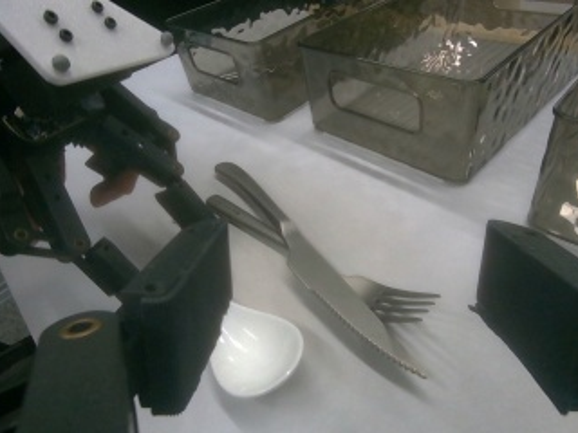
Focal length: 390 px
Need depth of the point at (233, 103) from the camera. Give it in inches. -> Looks like 16.0 inches.
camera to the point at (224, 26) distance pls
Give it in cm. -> Its depth is about 45.9 centimeters.
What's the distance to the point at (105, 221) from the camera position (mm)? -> 312 millimeters or so.
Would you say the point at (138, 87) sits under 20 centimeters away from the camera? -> no
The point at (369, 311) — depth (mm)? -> Roughly 205 millimeters.
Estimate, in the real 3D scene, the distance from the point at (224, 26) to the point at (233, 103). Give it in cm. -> ~12.0 centimeters
